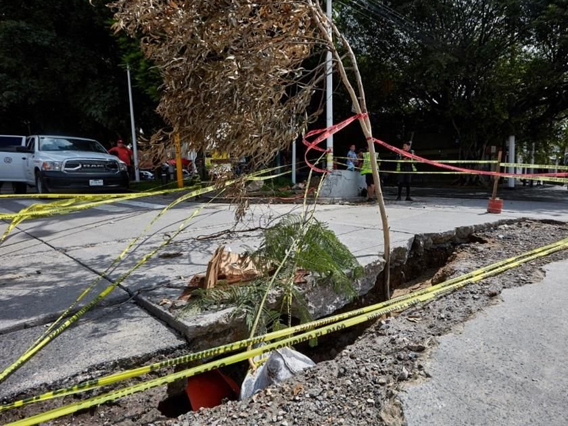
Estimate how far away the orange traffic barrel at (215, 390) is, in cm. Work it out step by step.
Endpoints: (188, 401), (238, 384)
Real size: about 34.5 cm
Size in the image = sqrt((238 - 188)^2 + (401 - 384)^2) = 53 px
Focal length: about 350 px
Distance from the camera = focal length * real size / size in the image = 350 * 34.5 / 53 = 227.8 cm
